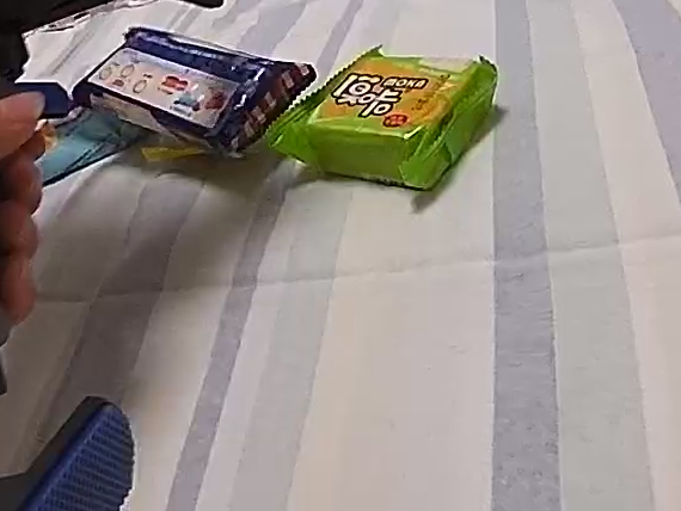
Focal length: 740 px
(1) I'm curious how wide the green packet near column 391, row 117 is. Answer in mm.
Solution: 73 millimeters
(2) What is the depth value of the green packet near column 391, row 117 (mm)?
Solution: 278 millimeters
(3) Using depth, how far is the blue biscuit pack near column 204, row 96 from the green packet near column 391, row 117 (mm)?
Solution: 85 millimeters
